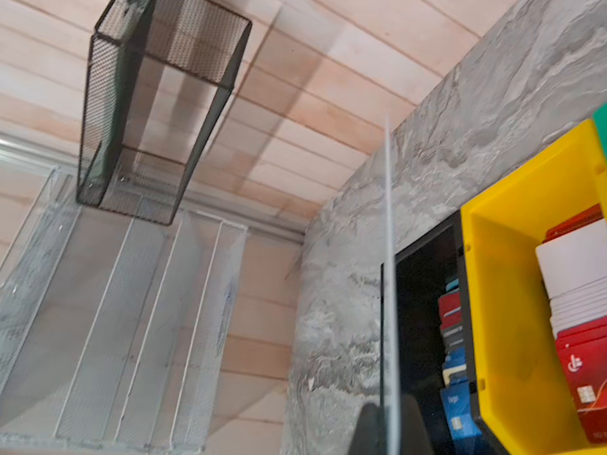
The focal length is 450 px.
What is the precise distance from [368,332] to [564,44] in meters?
0.394

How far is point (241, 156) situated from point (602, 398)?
2.147 ft

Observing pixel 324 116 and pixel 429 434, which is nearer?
pixel 429 434

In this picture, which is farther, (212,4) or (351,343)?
(351,343)

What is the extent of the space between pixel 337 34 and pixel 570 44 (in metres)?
0.300

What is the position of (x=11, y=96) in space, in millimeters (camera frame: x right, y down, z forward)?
(-425, -189, 737)

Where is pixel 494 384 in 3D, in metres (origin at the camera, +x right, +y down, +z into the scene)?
(0.119, 0.091, 0.271)

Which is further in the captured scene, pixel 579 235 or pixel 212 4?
pixel 212 4

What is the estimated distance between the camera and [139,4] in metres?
0.470

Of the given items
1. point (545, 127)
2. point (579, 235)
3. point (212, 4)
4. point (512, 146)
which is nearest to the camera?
point (579, 235)

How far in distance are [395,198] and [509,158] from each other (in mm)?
215

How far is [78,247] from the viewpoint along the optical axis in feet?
2.432

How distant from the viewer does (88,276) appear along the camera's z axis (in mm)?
735

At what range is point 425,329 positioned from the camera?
0.418 m

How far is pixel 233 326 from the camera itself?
2.820 feet

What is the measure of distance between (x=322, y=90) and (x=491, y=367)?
0.472 meters

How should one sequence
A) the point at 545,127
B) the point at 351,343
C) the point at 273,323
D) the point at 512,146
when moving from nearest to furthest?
the point at 545,127
the point at 512,146
the point at 351,343
the point at 273,323

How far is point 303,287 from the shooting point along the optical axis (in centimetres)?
87.4

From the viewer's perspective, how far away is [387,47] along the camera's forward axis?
0.566m

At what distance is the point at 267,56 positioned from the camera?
0.615 meters

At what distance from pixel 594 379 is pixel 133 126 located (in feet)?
2.373

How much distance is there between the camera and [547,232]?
32.8 centimetres

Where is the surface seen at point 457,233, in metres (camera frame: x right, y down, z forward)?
(0.120, 0.004, 0.333)
